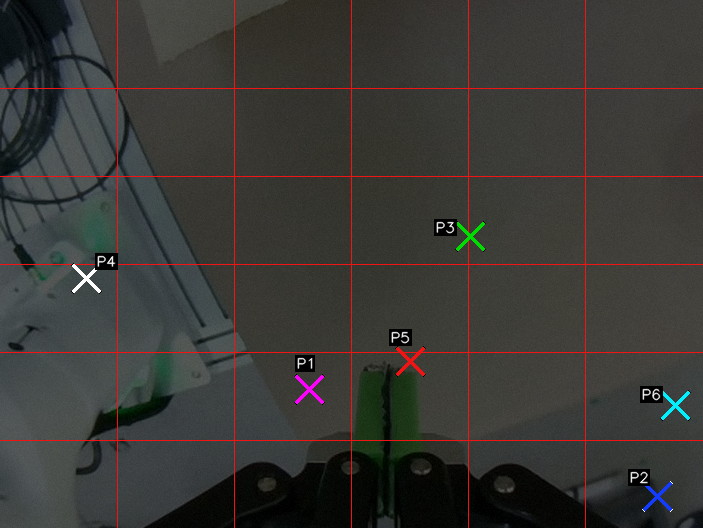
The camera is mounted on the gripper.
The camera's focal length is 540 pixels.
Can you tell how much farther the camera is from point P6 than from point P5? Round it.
44 in.

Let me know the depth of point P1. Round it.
17 in.

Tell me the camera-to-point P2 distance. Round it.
65 in.

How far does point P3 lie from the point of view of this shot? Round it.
15 in.

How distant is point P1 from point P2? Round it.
74 in.

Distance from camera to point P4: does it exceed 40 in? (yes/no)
No.

